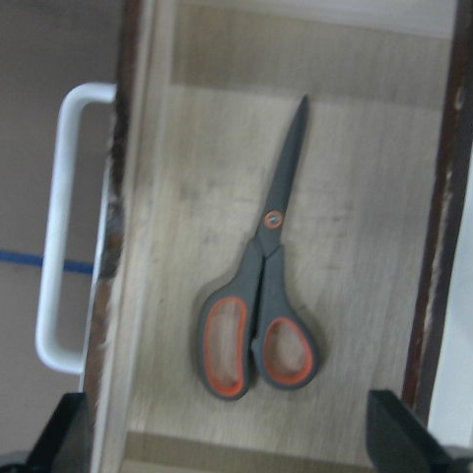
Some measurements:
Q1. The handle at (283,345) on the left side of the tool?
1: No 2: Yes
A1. 1

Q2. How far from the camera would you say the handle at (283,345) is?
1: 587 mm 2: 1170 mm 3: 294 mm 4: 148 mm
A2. 3

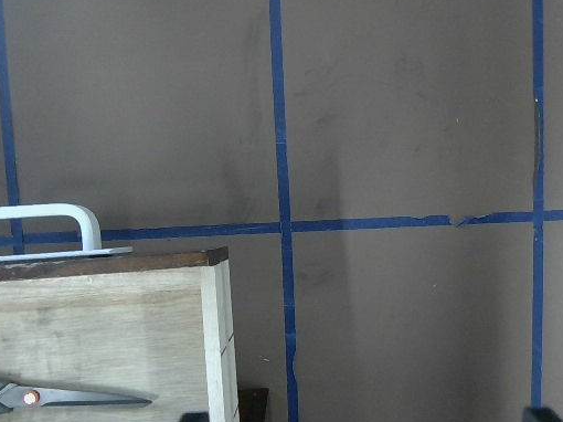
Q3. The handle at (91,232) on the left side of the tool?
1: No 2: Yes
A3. 2

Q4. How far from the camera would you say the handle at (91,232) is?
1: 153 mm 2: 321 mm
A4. 2

